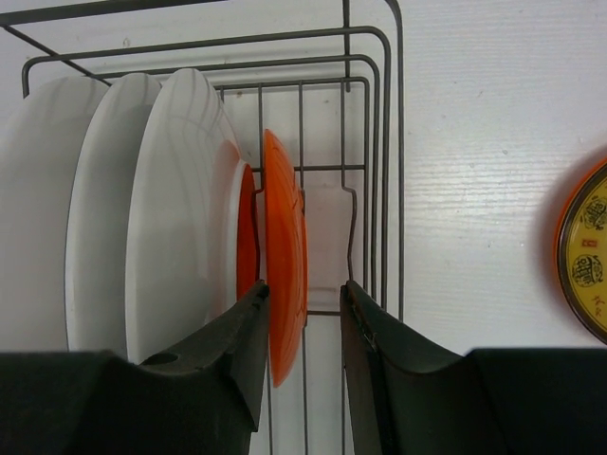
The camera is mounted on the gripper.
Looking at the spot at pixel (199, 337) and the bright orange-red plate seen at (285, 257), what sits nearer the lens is the spot at pixel (199, 337).
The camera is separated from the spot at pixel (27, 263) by 122 mm.
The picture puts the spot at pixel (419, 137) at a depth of 269 mm.
